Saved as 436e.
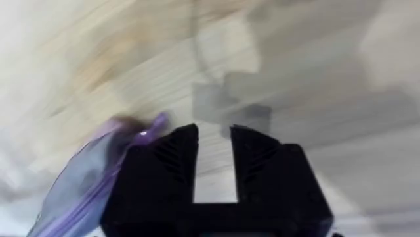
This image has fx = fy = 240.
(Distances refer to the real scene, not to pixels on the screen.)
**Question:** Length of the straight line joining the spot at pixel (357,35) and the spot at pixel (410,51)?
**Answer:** about 1.4 inches

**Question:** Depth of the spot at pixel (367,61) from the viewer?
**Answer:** about 6.8 inches

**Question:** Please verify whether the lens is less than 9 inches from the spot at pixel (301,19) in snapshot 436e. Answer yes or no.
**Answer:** yes

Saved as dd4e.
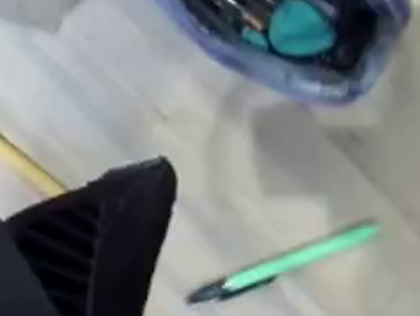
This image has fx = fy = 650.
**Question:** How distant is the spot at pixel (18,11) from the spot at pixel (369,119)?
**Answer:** about 9.6 inches

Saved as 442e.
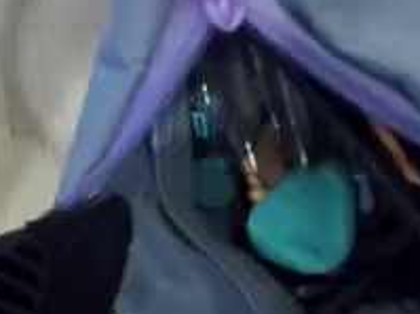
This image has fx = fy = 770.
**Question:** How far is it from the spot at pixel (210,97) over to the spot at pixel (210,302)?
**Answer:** about 2.5 inches

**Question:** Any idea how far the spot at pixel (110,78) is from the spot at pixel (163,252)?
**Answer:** about 2.4 inches

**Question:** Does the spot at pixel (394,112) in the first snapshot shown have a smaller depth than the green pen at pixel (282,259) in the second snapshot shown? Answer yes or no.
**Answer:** yes

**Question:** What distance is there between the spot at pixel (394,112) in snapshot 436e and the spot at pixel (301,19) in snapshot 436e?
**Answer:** about 4.0 inches

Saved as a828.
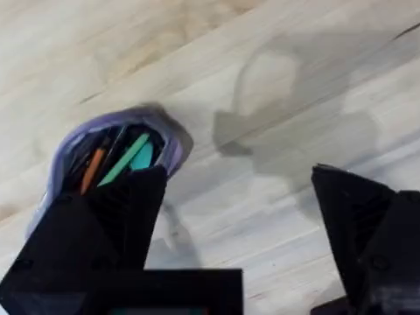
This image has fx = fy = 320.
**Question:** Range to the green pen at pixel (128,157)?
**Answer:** about 15.6 inches

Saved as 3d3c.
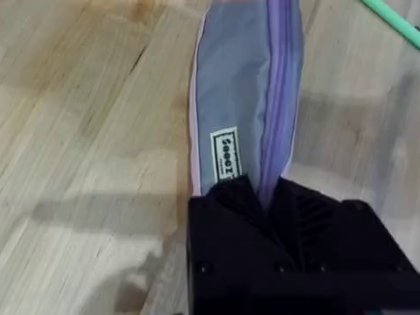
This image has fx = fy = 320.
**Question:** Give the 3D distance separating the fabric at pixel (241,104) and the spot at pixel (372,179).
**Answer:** about 6.5 inches

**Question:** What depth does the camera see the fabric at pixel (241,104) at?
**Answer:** about 7.9 inches

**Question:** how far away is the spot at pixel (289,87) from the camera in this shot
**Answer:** about 7.5 inches

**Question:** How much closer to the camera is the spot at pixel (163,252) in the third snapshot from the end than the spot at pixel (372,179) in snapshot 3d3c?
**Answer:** 2.5 inches

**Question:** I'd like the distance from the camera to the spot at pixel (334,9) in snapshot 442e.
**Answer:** about 7.6 inches

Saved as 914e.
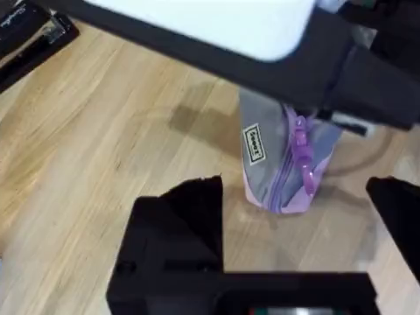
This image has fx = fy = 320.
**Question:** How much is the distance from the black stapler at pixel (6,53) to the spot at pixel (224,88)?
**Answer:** about 10.7 inches

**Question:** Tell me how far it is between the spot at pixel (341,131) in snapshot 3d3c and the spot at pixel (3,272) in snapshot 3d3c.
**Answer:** about 11.9 inches

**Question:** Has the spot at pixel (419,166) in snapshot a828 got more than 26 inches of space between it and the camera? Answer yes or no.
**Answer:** no

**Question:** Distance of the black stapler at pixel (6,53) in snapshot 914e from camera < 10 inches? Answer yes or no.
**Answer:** no

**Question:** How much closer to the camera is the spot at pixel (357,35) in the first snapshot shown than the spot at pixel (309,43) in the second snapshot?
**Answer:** 8.7 inches

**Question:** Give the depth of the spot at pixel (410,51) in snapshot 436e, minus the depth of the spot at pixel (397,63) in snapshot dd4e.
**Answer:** -9.8 inches

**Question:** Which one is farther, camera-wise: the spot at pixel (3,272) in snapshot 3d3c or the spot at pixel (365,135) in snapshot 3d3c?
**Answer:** the spot at pixel (365,135) in snapshot 3d3c

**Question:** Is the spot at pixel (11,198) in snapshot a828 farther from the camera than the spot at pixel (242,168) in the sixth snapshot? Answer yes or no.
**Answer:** yes

